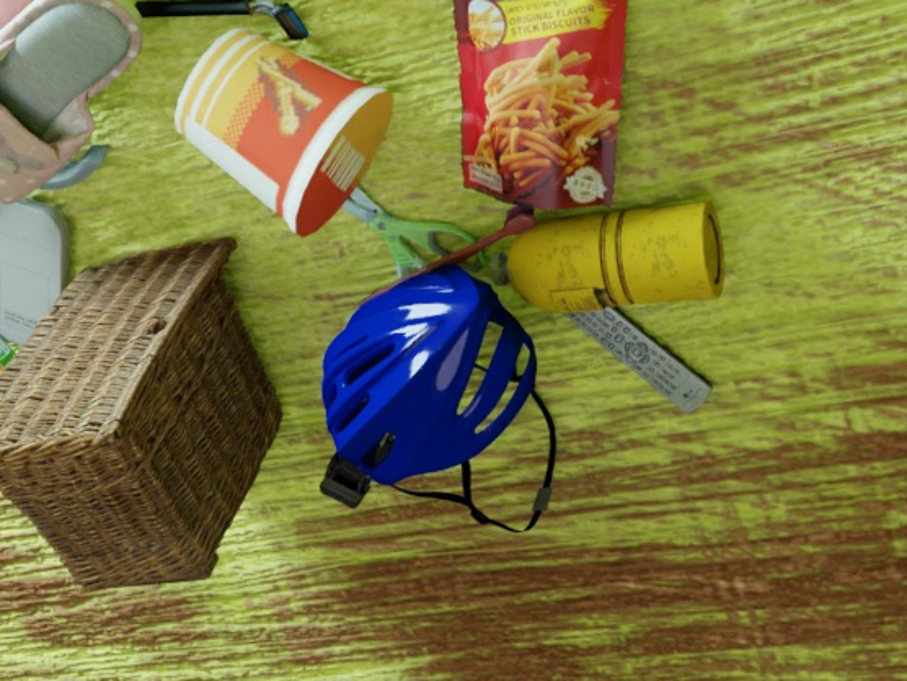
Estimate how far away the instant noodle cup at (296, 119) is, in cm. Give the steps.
Edge pixels: (188, 76), (364, 174)
Physical span ≈ 14.9 cm
Span in the image = √((364 - 188)² + (174 - 76)²) = 201 px
Focal length ≈ 1500 px
Depth = focal length × physical span / span in the image = 1500 × 14.9 / 201 = 111.2 cm
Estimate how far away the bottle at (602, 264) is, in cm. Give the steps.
Edge pixels: (506, 268), (722, 246)
Physical span ≈ 15.8 cm
Span in the image = √((722 - 506)² + (268 - 246)²) = 217 px
Depth = focal length × physical span / span in the image = 1500 × 15.8 / 217 = 109.2 cm
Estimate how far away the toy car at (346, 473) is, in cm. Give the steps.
Edge pixels: (386, 431), (344, 505)
Physical span ≈ 7.0 cm
Span in the image = √((386 - 344)² + (505 - 431)²) = 85 px
Depth = focal length × physical span / span in the image = 1500 × 7.0 / 85 = 123.5 cm
